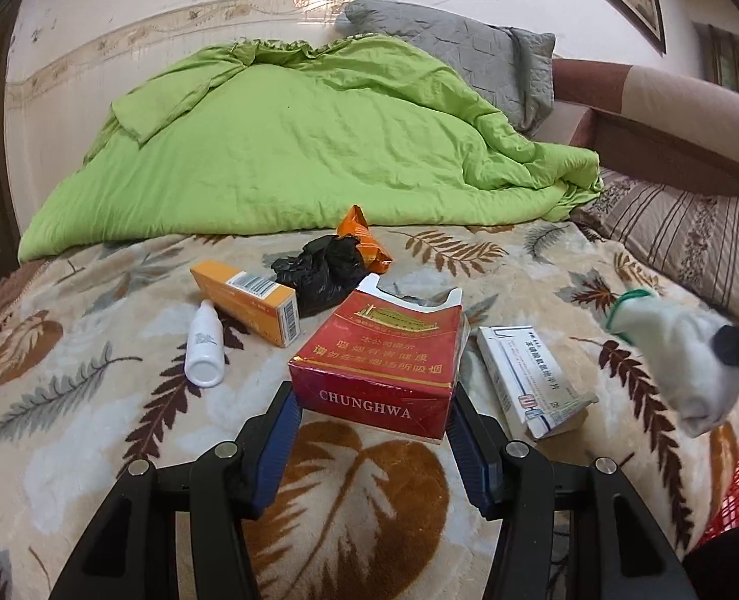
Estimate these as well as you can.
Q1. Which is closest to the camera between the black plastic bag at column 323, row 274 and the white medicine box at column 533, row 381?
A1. white medicine box

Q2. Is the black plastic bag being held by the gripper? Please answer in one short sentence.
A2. No, the black plastic bag is lying on the blanket.

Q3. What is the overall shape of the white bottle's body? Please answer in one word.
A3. Cylindrical

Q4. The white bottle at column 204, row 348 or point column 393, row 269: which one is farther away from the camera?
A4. point column 393, row 269

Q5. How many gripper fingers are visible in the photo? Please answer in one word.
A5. Two

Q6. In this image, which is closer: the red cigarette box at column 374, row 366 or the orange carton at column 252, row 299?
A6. red cigarette box

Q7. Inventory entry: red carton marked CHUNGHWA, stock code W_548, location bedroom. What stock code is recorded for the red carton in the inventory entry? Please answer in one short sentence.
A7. The recorded stock code is W_548.

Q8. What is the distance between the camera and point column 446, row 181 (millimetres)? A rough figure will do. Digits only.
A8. 586

